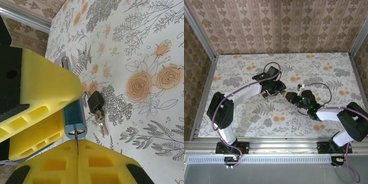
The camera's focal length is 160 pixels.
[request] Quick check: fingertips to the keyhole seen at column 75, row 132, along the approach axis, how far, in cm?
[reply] 0.8 centimeters or so.
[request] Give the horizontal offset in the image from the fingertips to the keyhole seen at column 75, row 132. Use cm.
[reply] My estimate is 0.1 centimeters to the left.
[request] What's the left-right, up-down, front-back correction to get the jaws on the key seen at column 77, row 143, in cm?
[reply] Estimate: 0.0 centimeters to the left, 1.0 centimeters up and 0.6 centimeters back.
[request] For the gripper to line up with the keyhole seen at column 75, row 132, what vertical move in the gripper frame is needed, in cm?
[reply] Moving 0.4 centimeters up aligns it.
